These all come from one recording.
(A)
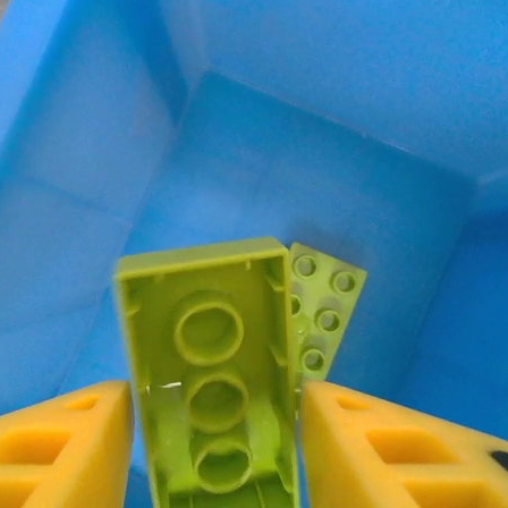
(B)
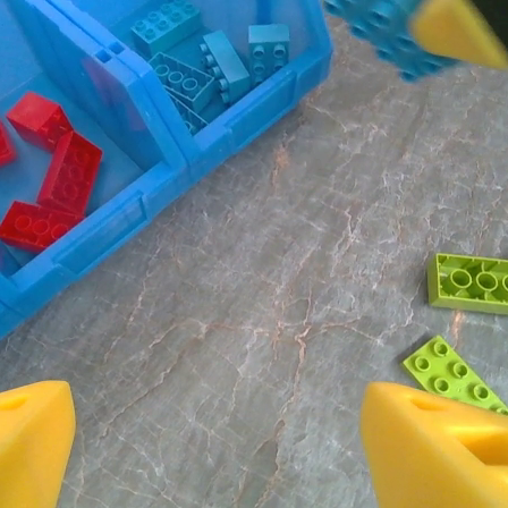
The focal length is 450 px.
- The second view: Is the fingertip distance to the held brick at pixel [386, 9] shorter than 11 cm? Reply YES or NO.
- NO.
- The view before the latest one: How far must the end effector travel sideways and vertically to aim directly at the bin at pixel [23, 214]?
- Left 4.4 cm / up 3.2 cm.
